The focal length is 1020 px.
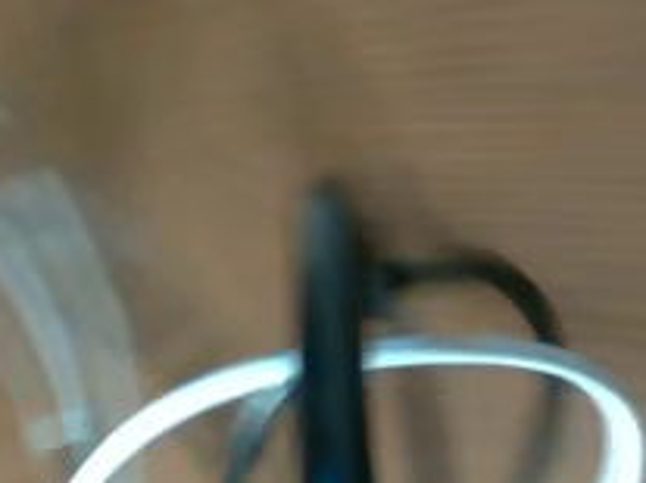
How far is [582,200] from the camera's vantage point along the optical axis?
21.8cm

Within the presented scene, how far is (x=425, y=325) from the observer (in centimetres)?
25.0

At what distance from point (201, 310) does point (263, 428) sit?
4.9 cm

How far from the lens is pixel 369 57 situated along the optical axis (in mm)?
274

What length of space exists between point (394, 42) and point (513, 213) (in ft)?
0.20

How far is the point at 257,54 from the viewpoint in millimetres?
312

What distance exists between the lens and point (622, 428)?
0.674 feet

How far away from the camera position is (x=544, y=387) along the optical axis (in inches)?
8.72

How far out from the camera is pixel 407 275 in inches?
10.06

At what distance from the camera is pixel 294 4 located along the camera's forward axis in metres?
0.30

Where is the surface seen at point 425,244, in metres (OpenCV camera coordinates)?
(0.026, 0.001, 0.252)

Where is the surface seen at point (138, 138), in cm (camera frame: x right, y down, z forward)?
(-6.4, -3.5, 36.1)

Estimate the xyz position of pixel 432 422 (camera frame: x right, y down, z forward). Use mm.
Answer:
(27, 45, 246)

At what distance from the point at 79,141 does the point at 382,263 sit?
0.579 ft

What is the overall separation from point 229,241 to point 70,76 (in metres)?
0.13

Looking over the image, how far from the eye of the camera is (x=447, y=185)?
0.814 ft

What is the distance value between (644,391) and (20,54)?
0.33m
